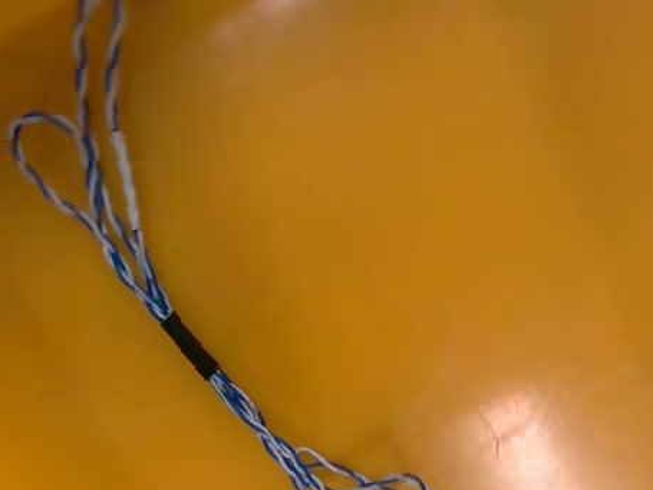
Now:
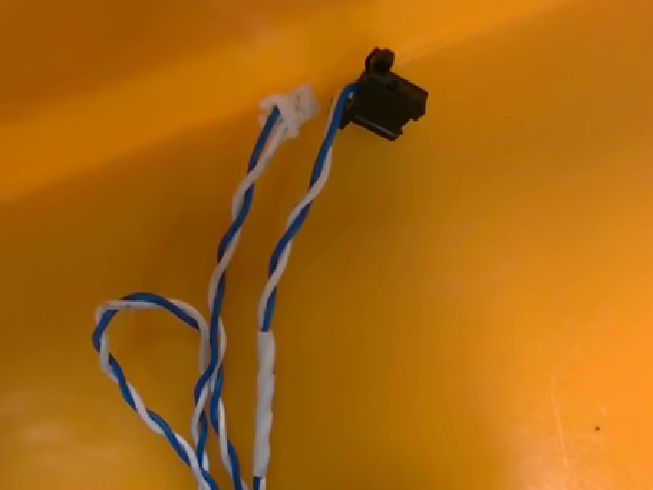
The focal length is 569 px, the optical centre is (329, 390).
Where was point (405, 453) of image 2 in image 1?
[226, 200]
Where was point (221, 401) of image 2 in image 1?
[104, 186]
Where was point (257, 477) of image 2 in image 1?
[135, 231]
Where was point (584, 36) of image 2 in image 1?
out of view
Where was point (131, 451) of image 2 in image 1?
[57, 230]
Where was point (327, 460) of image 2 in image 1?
[178, 214]
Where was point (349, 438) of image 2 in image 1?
[188, 197]
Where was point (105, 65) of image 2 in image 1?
out of view
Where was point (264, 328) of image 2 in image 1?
[115, 129]
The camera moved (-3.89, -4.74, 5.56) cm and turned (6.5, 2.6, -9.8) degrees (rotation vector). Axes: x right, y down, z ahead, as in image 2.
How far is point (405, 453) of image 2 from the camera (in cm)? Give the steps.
In image 1: (226, 200)
Lens distortion: small
Without the rotation = (226, 200) rotated by (-6.5, -2.6, 9.8) degrees = (231, 252)
Disparity in y = 252 - 453 = -201 px
Pixels from centre = 252 - 390 = -138 px
Depth = (focal length · move down - pixels from centre · move ahead) / disparity = (569 · (-4.74) - (-138) · 5.56) / (-201) = (-2697.06 - (-767.28)) / (-201) = -1929.78 / (-201) = 9.6 cm
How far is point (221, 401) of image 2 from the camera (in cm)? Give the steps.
In image 1: (104, 186)
Lens distortion: small
Without the rotation = (104, 186) rotated by (-6.5, -2.6, 9.8) degrees = (115, 217)
Disparity in y = 217 - 401 = -184 px
Pixels from centre = 217 - 390 = -173 px
Depth = (focal length · move down - pixels from centre · move ahead) / disparity = (569 · (-4.74) - (-173) · 5.56) / (-184) = (-2697.06 - (-961.88)) / (-184) = -1735.18 / (-184) = 9.4 cm
